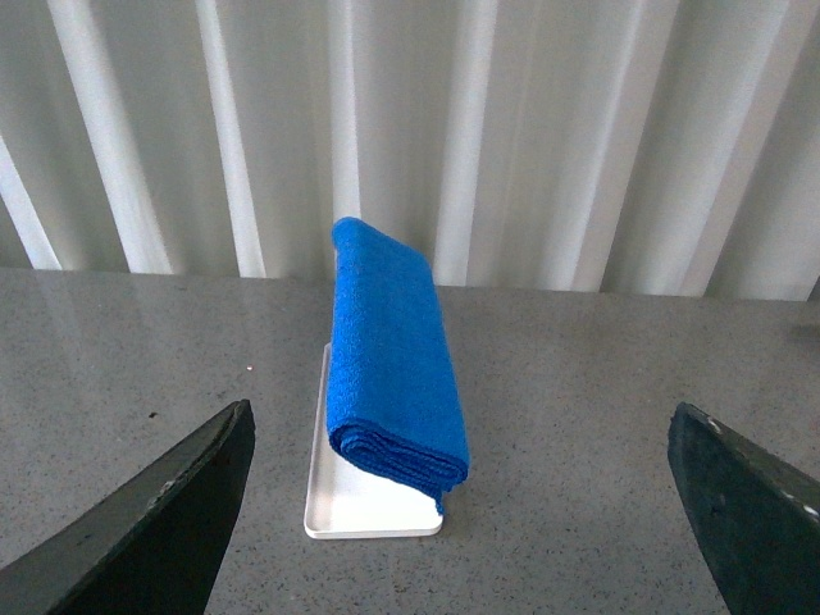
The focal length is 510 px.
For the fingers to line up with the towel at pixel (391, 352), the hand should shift 2.1 cm left.
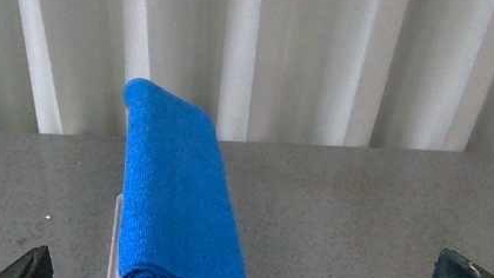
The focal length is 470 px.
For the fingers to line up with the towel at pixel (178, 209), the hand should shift 2.1 cm left.
